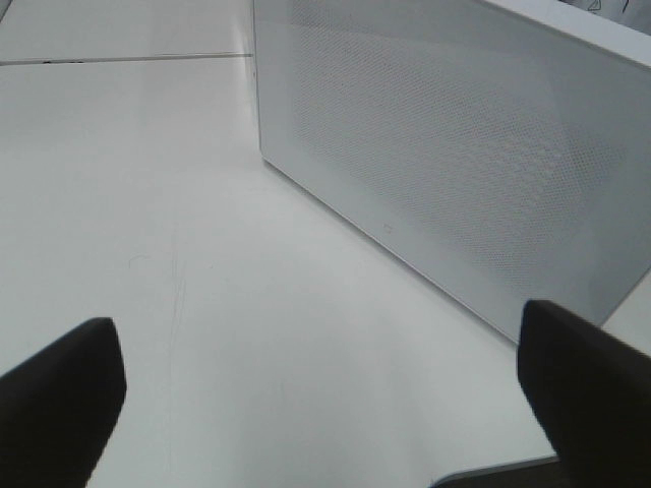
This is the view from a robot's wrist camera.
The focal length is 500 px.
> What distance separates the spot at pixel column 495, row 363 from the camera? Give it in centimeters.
about 40.8 centimeters
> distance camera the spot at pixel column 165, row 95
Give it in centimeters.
about 64.2 centimeters
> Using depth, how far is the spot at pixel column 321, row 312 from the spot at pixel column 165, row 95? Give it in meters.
about 0.376 meters
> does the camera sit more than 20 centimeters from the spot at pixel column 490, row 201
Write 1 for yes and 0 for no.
1
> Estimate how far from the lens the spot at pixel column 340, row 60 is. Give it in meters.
about 0.381 meters
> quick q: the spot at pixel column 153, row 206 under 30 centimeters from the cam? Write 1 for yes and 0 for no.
0
